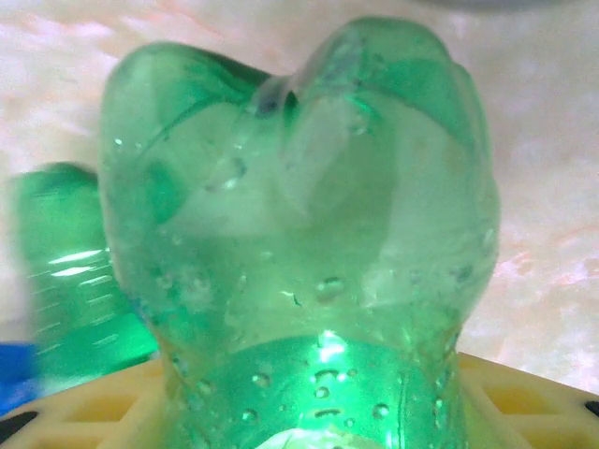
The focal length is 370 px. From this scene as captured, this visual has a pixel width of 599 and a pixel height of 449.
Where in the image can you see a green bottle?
[299, 235]

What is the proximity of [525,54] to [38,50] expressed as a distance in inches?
8.71

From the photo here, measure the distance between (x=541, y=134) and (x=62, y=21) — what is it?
22.3cm

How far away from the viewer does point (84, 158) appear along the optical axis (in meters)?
0.17

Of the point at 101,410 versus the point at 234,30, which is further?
the point at 234,30

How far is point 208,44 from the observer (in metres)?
0.16

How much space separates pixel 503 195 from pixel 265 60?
121 mm

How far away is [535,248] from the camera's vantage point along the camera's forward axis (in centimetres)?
16.0

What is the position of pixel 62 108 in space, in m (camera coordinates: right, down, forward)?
(-0.115, -0.056, 0.173)

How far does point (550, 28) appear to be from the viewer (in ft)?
0.50

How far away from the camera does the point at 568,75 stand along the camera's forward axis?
153 millimetres

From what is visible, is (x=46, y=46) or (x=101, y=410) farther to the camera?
(x=46, y=46)

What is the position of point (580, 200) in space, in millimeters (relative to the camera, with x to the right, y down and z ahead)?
(121, -11, 156)

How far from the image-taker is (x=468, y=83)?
0.513 feet

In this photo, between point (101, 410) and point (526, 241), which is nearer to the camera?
point (101, 410)

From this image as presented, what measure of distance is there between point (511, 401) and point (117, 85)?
0.18 metres

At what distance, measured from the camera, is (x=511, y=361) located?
0.16 meters

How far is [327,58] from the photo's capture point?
155mm
